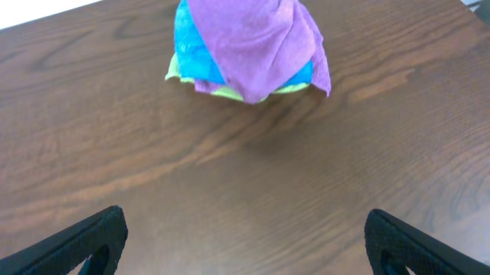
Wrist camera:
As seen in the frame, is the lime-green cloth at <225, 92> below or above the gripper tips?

Above

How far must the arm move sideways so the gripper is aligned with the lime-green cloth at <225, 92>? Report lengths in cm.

Left by 2.6 cm

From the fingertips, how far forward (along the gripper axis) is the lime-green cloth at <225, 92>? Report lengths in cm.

26.9 cm

